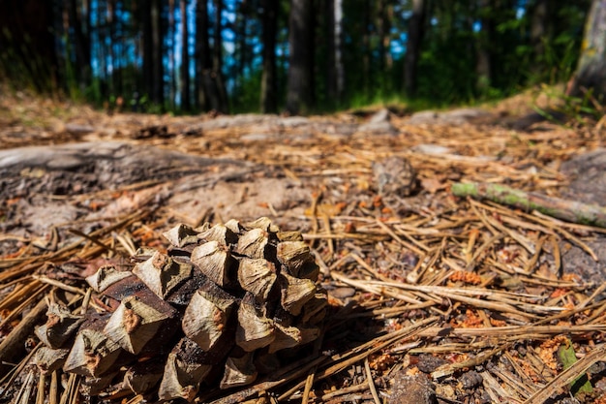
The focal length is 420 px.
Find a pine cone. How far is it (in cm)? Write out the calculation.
Location: (191, 314)
Endpoints: (37, 363), (316, 273)
Span in the image = sqrt((316 - 37)^2 + (363 - 273)^2) = 293 px
Physical span ≈ 5.0 cm
Depth = focal length * physical span / span in the image = 420 * 5.0 / 293 = 7.2 cm
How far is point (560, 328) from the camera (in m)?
0.083
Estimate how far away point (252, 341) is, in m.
0.069
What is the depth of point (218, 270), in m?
0.071
